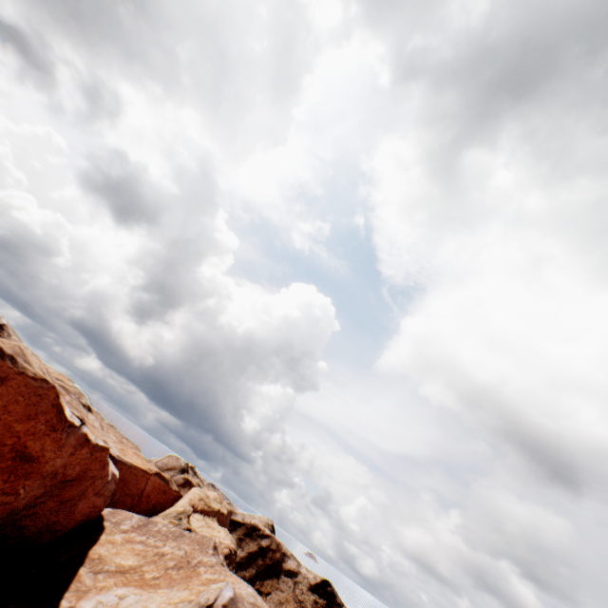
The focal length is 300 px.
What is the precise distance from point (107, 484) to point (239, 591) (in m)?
12.1

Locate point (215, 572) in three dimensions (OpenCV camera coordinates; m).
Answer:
(-5.85, 17.67, 20.02)

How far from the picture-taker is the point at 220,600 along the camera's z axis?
49.4ft

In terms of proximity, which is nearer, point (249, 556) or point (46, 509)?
point (46, 509)

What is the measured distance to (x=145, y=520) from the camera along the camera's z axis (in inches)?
952

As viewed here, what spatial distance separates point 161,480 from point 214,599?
2464cm

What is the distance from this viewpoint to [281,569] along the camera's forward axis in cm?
4153

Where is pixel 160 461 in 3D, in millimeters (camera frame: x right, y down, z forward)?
(-25551, 27912, 53969)

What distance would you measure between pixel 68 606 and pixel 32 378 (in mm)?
11857

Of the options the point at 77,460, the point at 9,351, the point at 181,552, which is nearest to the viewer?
the point at 9,351

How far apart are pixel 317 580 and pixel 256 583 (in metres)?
8.07

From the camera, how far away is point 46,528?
62.2ft

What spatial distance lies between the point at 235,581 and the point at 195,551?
4.00 metres

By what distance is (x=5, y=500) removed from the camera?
14.5 meters

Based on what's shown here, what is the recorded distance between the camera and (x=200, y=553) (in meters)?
21.6

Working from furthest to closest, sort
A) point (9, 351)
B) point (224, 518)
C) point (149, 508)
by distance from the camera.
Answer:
point (224, 518) → point (149, 508) → point (9, 351)

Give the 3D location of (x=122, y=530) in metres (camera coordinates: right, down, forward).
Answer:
(-13.32, 16.59, 22.27)

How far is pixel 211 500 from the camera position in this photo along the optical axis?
40781mm

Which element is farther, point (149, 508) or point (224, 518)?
point (224, 518)

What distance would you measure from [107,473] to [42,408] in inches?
453

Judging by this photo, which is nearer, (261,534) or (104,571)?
(104,571)

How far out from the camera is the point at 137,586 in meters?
17.6

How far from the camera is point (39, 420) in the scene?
44.6ft
